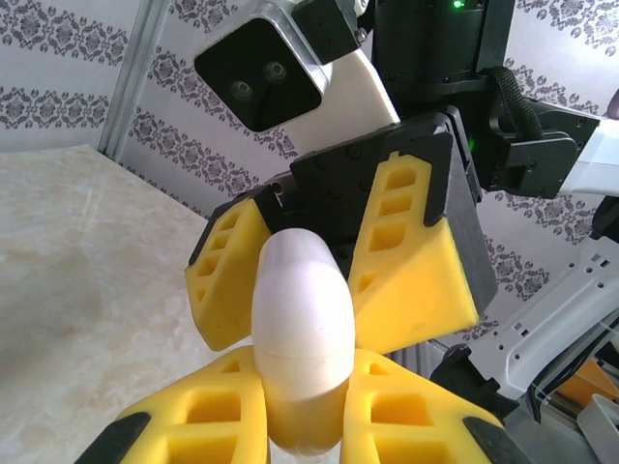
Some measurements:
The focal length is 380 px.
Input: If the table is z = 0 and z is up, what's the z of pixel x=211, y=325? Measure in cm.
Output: 25.1
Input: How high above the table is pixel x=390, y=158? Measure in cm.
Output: 32.8
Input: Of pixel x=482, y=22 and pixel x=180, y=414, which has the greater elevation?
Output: pixel x=482, y=22
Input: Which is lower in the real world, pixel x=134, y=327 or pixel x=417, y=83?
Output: pixel x=134, y=327
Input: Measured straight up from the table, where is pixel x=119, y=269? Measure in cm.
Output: 0.0
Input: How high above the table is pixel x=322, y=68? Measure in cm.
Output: 34.2
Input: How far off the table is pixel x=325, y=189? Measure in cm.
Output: 29.9
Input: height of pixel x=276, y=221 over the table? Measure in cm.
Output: 27.6
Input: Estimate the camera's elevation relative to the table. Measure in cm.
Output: 34.1
